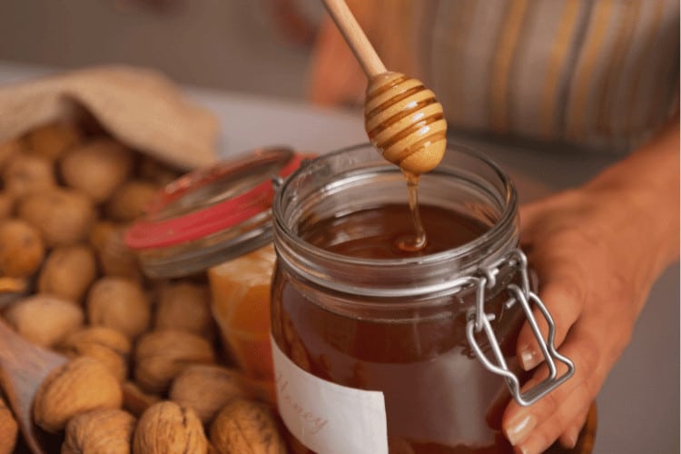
the jar rim at pixel (406, 260) length estimate: 0.09 m
the walnut at pixel (74, 392) range from camera: 0.54 m
true width of the metal clasp: 0.03 m
range to the jar rim at pixel (406, 260): 0.45 m
true length of the red rubber seal: 0.09 m
